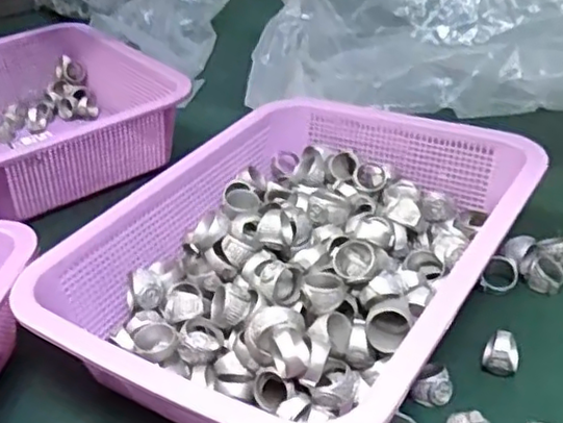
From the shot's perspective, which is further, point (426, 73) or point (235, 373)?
point (426, 73)

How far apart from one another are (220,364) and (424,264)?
0.145 metres

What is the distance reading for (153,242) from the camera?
0.457 m

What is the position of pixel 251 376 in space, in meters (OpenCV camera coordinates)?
(-0.017, 0.092, 0.383)

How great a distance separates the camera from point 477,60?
61.5 cm

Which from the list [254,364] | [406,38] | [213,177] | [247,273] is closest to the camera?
[254,364]

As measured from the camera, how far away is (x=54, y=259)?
398 mm

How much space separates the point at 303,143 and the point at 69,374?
0.259 metres

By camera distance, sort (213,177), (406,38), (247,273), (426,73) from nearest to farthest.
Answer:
(247,273) < (213,177) < (426,73) < (406,38)

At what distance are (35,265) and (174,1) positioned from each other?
24.61 inches

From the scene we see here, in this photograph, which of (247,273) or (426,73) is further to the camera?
(426,73)

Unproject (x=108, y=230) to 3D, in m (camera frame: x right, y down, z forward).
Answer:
(-0.108, 0.012, 0.428)

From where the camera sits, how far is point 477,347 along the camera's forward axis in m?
0.422

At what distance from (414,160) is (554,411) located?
0.680 feet

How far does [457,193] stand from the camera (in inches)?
19.70

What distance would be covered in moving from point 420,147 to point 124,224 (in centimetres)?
22.7

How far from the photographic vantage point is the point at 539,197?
0.561 m

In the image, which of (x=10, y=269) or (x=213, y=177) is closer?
(x=10, y=269)

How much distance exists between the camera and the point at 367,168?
514 mm

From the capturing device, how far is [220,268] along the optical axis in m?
0.432

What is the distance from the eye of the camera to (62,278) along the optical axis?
0.397 m

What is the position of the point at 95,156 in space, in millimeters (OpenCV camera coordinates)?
(-160, -47, 588)

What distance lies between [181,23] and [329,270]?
0.593 meters
